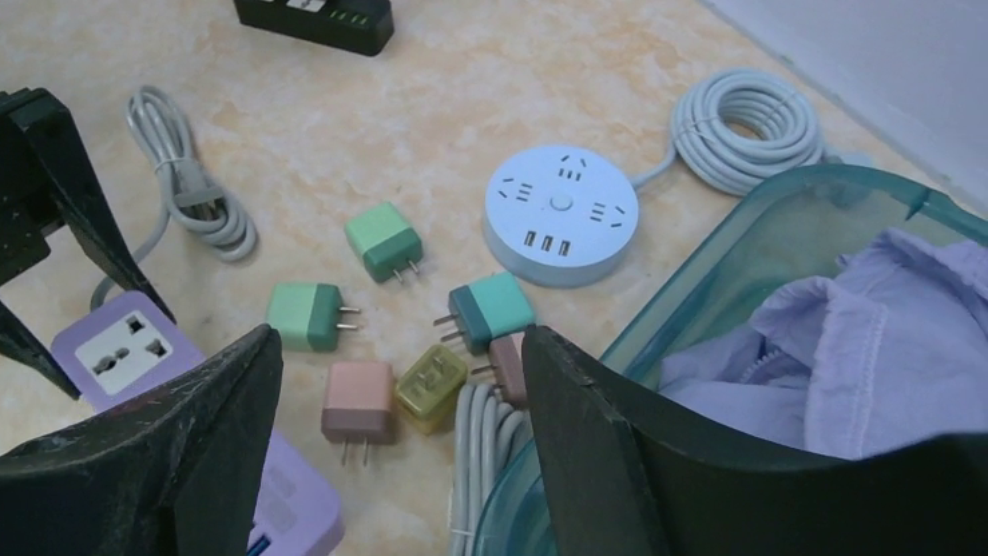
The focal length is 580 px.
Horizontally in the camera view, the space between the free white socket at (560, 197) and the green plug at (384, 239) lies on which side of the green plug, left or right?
right
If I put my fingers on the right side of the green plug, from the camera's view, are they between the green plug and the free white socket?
yes
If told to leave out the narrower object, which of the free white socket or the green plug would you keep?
the free white socket
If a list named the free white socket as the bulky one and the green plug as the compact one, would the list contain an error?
no
